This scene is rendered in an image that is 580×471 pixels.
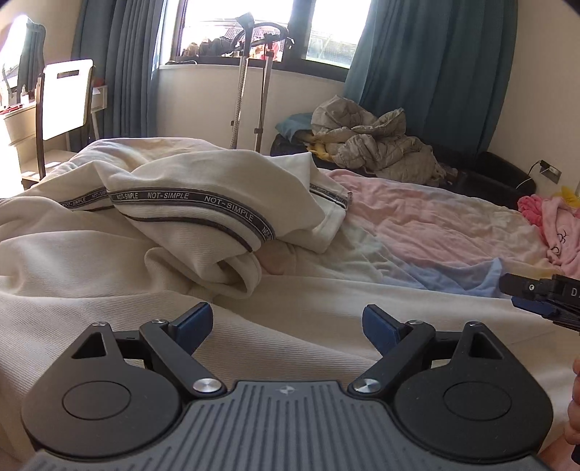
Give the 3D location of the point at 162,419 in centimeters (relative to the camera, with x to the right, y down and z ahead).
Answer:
(-2.7, 3.9, 4.5)

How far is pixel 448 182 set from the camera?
1336 millimetres

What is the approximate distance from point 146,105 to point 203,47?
589mm

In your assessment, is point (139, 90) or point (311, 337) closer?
point (311, 337)

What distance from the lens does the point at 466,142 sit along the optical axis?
158.9cm

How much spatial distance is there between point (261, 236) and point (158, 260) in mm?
83

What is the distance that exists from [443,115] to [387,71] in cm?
51.2

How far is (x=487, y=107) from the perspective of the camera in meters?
1.413

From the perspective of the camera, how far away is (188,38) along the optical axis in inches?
55.42

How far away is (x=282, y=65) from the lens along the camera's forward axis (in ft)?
4.762

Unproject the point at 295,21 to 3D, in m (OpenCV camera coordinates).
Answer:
(0.055, -1.395, 1.298)

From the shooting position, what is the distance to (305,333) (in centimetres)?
22.3

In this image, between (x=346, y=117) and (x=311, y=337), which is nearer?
(x=311, y=337)

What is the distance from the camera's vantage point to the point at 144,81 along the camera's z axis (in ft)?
4.188

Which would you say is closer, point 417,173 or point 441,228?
point 441,228

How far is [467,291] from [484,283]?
48 millimetres

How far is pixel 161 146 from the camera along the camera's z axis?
46.3cm
